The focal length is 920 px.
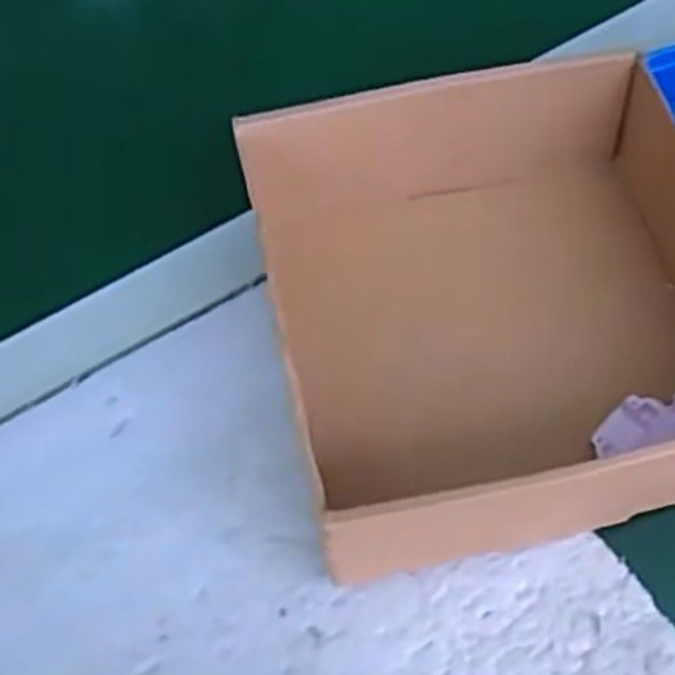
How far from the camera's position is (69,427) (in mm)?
428

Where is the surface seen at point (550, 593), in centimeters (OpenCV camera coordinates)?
(8.6, 10.4, 36.1)

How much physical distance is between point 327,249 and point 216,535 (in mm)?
133

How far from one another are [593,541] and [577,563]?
1.2 cm

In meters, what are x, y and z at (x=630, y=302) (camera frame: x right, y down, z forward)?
(0.141, -0.017, 0.431)

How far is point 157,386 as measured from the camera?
1.429ft

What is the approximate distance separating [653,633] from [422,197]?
0.228m

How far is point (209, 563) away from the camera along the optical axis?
39.1 cm

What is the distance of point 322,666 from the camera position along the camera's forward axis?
36.2 centimetres

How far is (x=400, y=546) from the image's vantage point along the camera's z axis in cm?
34.5

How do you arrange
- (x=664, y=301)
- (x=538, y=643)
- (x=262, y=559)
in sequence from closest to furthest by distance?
1. (x=538, y=643)
2. (x=262, y=559)
3. (x=664, y=301)

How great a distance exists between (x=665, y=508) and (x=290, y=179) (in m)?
0.219

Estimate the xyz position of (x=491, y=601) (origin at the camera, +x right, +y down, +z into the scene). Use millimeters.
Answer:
(62, 107, 363)

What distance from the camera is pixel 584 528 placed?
0.372 metres

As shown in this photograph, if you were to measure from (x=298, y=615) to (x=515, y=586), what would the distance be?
0.293ft

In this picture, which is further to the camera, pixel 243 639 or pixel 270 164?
pixel 270 164

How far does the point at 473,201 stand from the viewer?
17.99 inches

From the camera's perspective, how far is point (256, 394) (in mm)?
423

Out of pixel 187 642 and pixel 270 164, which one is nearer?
pixel 187 642

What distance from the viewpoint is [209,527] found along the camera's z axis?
1.308 feet

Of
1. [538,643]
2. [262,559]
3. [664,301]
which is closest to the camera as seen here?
[538,643]

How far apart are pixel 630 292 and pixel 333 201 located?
5.87 inches

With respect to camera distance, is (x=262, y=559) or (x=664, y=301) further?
(x=664, y=301)
